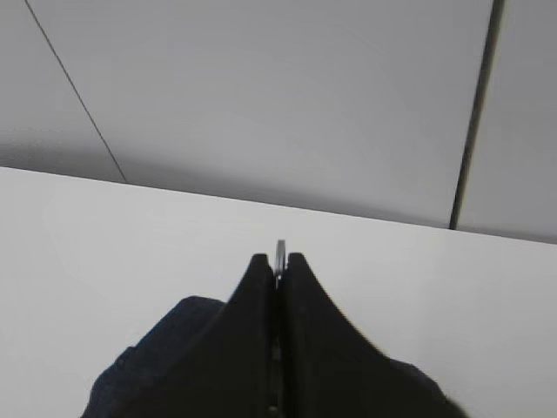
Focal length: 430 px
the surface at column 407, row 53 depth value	32 cm.
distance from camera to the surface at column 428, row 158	38 cm.
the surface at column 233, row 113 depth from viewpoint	43 cm.
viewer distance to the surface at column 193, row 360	7 cm.
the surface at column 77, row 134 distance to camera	55 cm.
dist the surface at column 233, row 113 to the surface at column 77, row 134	24 cm.
